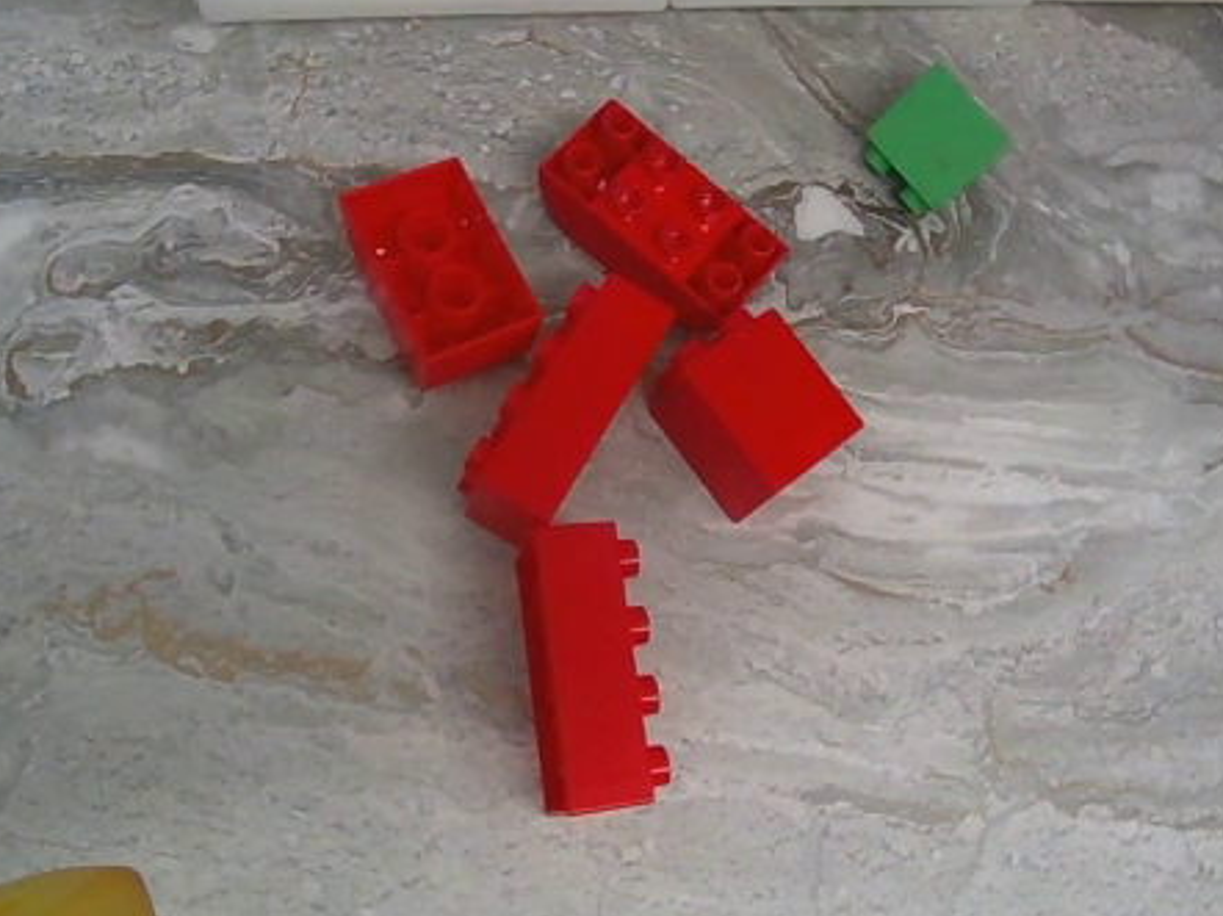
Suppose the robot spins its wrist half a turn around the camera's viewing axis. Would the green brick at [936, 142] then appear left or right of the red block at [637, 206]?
left
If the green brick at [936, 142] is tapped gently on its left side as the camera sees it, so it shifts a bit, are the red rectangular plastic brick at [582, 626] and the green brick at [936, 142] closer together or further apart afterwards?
further apart
